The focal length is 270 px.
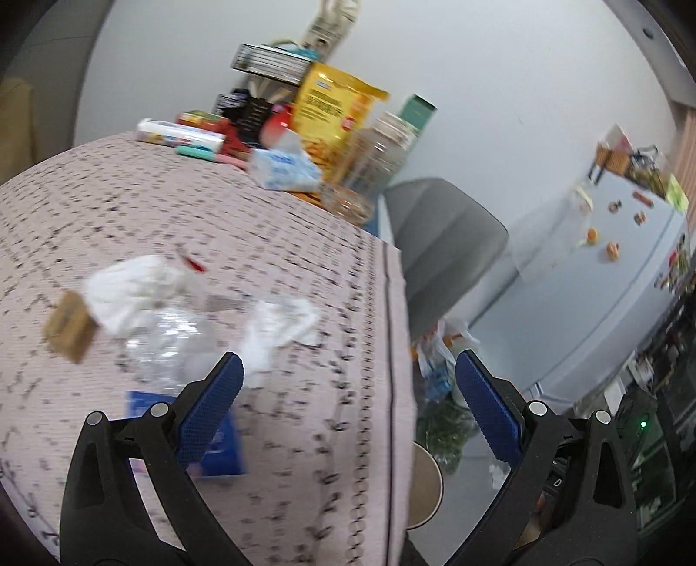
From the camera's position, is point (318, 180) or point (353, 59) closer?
point (318, 180)

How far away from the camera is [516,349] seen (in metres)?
0.904

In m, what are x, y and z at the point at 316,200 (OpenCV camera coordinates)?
(-0.065, -0.165, 0.540)

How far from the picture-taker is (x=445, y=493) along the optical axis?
2.819 feet

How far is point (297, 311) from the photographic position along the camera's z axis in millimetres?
279

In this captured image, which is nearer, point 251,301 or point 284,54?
point 251,301

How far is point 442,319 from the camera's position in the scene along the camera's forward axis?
1171 millimetres

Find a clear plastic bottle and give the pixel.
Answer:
[170,343]

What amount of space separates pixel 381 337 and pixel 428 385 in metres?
0.824

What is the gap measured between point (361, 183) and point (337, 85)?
11.66 inches

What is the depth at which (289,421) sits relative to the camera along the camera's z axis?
18.4 centimetres

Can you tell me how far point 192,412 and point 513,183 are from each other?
1141 millimetres

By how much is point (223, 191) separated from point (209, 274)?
0.651 feet

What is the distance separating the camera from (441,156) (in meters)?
0.853

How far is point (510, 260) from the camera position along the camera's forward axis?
1.047 m

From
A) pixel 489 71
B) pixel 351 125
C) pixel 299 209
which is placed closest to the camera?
pixel 299 209

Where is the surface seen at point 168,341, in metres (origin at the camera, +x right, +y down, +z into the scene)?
(-0.129, 0.045, 0.159)

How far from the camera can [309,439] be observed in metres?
0.180
